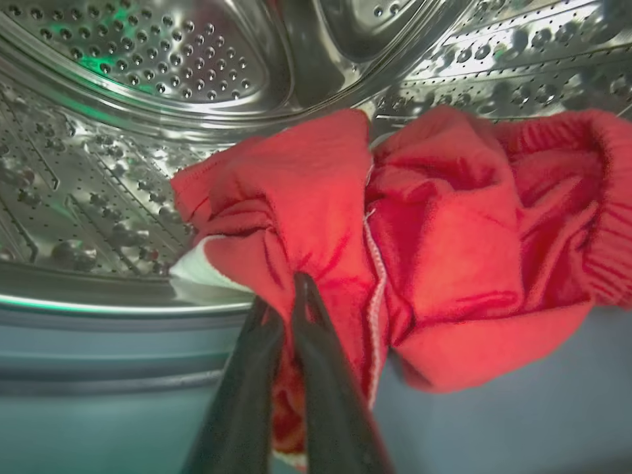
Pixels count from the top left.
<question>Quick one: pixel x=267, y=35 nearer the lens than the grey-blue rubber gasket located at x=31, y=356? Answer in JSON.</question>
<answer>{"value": false}</answer>
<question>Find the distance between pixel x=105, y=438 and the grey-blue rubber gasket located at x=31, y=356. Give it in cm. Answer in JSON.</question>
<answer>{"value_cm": 4.6}</answer>
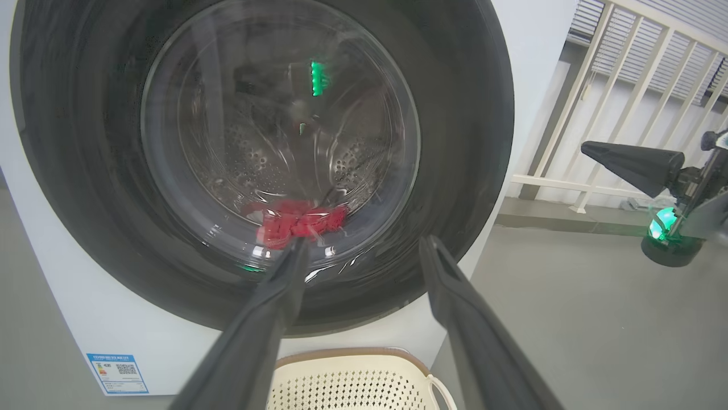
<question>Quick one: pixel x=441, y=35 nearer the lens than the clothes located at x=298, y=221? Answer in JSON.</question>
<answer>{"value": true}</answer>
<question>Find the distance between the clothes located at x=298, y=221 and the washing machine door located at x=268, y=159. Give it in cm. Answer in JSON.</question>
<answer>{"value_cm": 10.2}</answer>
